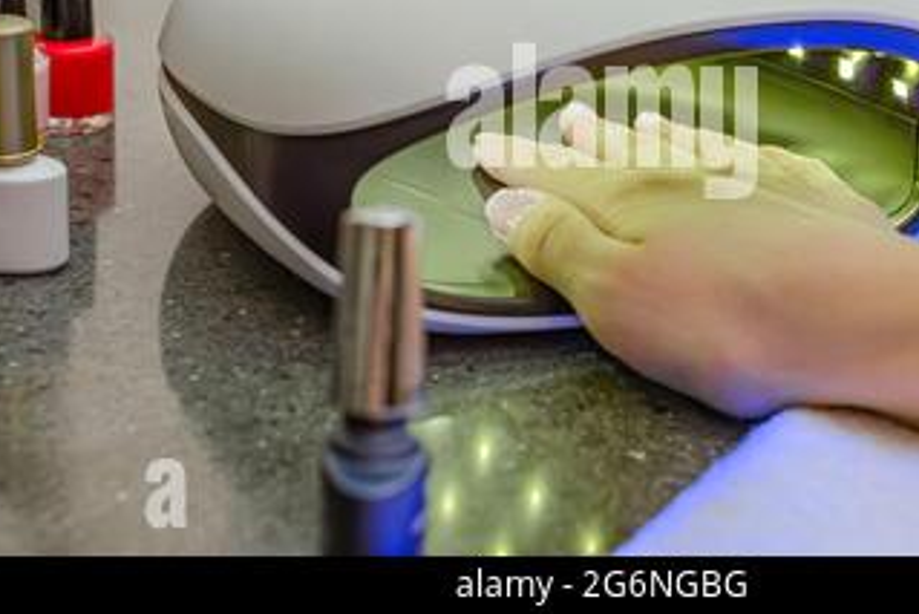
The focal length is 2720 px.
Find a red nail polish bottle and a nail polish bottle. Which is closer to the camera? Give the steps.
Red nail polish bottle: pixel (73, 38), depth ~ 81.9 cm
Nail polish bottle: pixel (375, 393), depth ~ 55.5 cm
Comparison: 55.5 < 81.9
Closer to the camera: nail polish bottle
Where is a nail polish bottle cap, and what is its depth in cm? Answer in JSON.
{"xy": [378, 315], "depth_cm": 54.7}
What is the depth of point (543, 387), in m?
0.670
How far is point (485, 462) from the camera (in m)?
0.631
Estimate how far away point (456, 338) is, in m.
0.688
